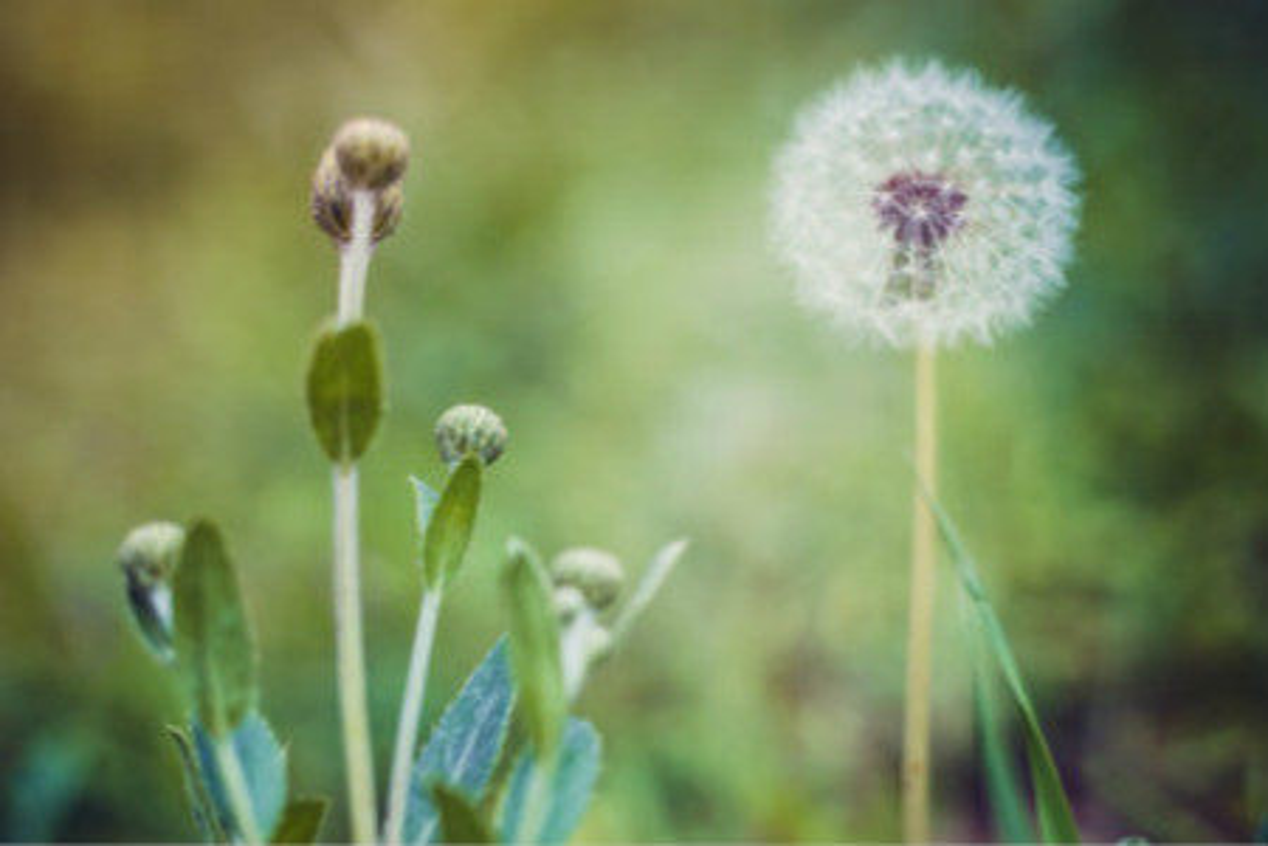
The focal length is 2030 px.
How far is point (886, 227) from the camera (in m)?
0.350
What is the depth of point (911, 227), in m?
0.346
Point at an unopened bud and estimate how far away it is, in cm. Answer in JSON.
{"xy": [153, 582], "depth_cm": 25.5}
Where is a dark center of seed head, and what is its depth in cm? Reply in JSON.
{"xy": [920, 210], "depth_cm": 34.6}
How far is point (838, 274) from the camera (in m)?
0.362
